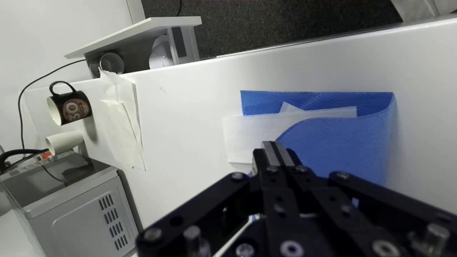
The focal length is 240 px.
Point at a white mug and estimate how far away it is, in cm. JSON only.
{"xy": [62, 141], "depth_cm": 86.5}
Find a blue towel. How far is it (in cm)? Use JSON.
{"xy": [337, 144], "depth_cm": 26.7}
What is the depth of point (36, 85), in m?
1.316
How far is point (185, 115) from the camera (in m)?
0.473
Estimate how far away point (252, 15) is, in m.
1.302
